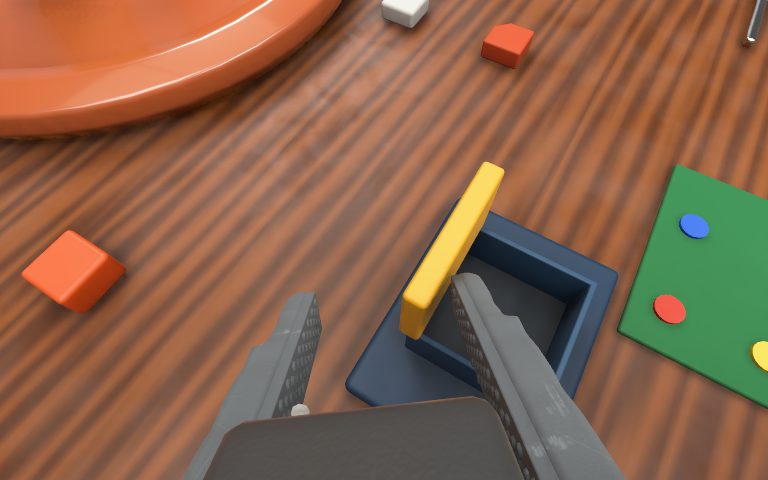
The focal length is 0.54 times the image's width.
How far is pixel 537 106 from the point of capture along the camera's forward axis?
305mm

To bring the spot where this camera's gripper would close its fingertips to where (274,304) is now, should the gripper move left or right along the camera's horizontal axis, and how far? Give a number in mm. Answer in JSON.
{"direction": "left", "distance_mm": 62}

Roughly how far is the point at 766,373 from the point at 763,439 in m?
0.032

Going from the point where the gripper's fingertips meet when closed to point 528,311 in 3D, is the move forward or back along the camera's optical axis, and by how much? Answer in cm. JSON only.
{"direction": "forward", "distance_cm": 5.2}

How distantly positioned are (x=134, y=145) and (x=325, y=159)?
13.3 centimetres

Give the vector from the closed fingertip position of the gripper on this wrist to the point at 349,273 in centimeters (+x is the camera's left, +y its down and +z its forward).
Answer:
(2.1, -0.5, 7.9)

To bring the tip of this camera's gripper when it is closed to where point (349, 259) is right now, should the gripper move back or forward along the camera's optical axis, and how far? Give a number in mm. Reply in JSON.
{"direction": "forward", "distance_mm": 83}

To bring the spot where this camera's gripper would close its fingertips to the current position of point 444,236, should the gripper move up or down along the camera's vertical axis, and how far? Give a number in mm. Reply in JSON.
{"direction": "up", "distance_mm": 26}

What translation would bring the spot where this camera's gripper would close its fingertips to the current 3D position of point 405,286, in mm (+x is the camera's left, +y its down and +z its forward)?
(-11, 1, 63)

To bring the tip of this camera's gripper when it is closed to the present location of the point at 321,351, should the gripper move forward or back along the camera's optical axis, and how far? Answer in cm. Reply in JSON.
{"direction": "forward", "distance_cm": 5.8}

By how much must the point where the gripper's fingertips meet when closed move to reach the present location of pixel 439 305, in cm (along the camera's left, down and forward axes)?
(-2.9, 1.0, 5.4)

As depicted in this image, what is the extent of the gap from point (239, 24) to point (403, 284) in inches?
8.37

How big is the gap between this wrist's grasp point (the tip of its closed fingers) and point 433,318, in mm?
59

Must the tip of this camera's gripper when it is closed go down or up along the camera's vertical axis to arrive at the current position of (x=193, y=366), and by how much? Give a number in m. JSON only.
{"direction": "down", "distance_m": 0.042}

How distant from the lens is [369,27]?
346mm

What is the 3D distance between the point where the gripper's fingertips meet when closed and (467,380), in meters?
0.065

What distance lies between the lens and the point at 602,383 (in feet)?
0.711

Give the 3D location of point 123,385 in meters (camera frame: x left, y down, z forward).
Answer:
(0.134, 0.075, 0.217)

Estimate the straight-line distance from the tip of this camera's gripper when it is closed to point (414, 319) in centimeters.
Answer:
1.4

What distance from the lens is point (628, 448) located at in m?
0.203
